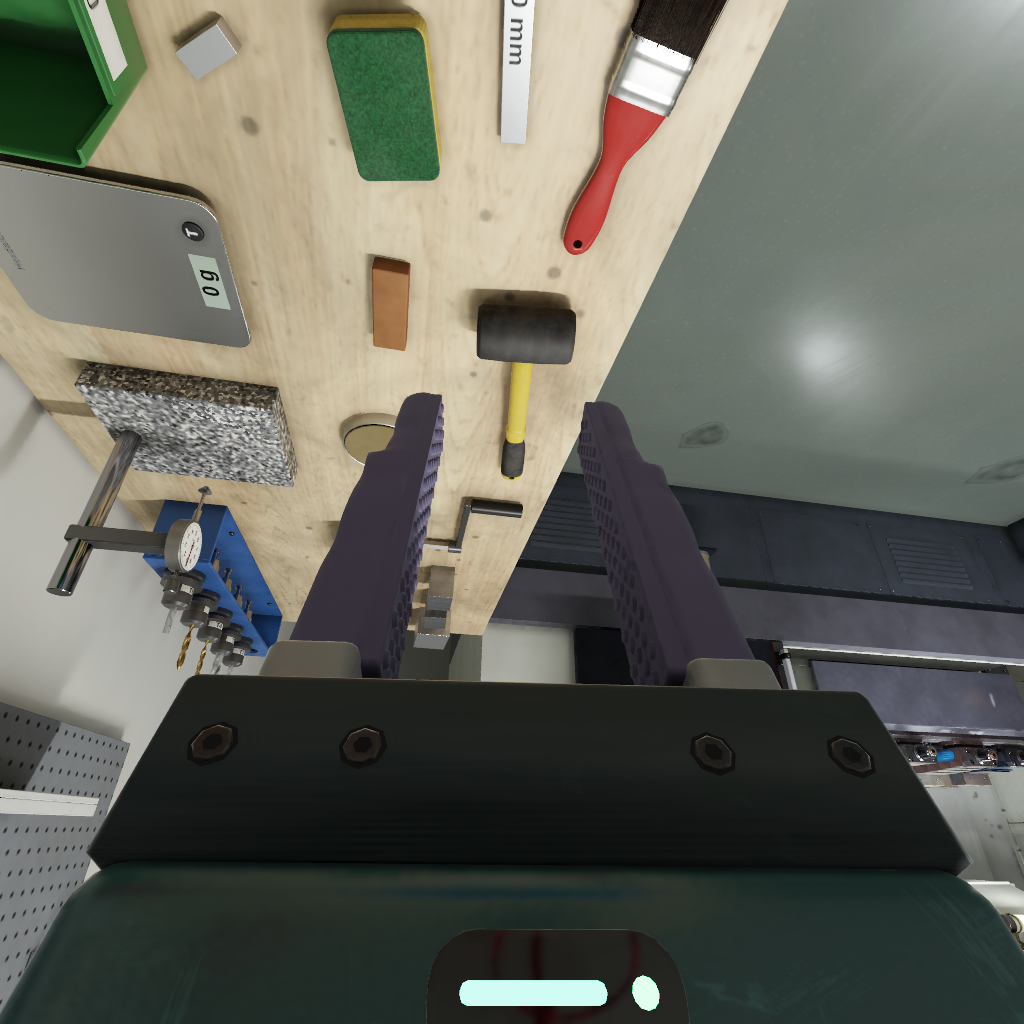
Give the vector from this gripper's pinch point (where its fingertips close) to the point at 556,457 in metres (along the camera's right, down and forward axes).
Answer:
(0.066, -0.054, 0.642)

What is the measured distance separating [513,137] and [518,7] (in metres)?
0.08

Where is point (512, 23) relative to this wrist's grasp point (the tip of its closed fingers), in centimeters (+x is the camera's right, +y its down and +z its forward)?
(0.0, -30.2, 19.9)

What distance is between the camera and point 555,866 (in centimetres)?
4.9

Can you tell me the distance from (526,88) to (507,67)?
19 millimetres

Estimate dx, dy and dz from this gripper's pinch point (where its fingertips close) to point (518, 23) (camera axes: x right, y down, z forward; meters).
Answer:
(0.004, -0.302, 0.199)

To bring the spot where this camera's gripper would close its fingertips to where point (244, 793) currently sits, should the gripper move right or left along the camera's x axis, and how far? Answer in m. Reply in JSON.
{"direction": "left", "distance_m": 0.025}

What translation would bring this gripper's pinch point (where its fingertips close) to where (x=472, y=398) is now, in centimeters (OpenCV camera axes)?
(-5.1, -11.9, 53.3)

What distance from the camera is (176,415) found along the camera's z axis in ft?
2.21

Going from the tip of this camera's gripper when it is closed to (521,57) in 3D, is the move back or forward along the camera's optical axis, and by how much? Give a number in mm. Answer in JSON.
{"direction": "forward", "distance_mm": 215}

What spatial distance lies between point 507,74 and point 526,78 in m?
0.01

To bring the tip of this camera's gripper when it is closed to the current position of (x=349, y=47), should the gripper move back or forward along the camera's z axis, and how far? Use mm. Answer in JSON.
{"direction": "forward", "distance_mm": 194}

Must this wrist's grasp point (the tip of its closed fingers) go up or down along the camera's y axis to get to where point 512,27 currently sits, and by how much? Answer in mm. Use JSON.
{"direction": "up", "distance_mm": 301}

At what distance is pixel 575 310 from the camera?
1.898 feet

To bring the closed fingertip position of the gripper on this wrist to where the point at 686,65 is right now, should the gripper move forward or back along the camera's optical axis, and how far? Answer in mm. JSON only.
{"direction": "forward", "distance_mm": 213}

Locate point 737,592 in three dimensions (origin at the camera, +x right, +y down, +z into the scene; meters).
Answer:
(0.935, 0.334, 2.244)

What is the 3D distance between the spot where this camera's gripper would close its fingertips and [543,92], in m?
0.38

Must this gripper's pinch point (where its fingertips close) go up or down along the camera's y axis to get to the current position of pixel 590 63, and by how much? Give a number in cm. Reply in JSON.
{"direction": "up", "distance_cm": 29.7}

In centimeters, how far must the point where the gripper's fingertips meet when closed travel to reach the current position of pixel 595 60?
37.8

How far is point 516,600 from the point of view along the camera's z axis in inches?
80.18
